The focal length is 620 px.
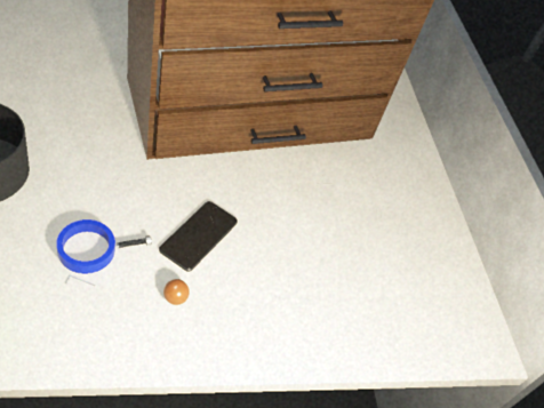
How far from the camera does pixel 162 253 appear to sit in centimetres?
104.7

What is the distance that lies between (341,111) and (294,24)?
0.942 ft

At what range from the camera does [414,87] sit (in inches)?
58.25

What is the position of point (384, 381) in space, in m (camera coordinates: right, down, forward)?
(0.177, 0.279, 0.988)

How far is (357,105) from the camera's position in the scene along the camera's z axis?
1229 millimetres

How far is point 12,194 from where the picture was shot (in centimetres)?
106.6

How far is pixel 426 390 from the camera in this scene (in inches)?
54.30

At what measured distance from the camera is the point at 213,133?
116.5 cm

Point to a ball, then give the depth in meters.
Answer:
(176, 292), 0.967 meters

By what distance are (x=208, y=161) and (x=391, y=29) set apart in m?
0.42

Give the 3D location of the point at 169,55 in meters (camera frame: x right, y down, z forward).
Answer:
(-0.166, -0.241, 0.993)

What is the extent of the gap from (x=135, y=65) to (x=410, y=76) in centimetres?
67.5

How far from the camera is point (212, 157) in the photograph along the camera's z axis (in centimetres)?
122.1

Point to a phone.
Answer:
(198, 236)

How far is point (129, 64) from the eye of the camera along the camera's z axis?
4.129ft
